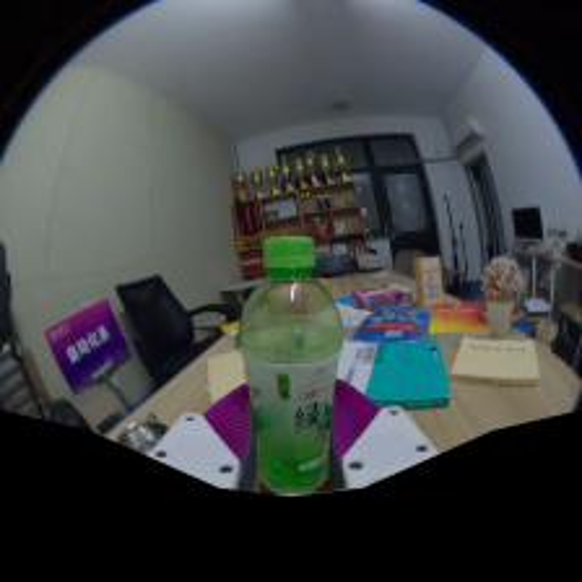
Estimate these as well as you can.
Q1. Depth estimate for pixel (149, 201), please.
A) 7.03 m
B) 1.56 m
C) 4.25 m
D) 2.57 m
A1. B)

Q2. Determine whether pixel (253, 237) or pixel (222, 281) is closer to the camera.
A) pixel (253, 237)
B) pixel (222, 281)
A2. B)

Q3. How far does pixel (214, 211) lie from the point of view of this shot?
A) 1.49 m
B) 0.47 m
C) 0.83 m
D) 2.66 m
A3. D)

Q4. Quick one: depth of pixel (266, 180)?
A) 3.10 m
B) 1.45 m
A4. A)

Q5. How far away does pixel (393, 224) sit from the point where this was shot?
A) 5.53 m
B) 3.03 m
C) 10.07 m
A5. B)

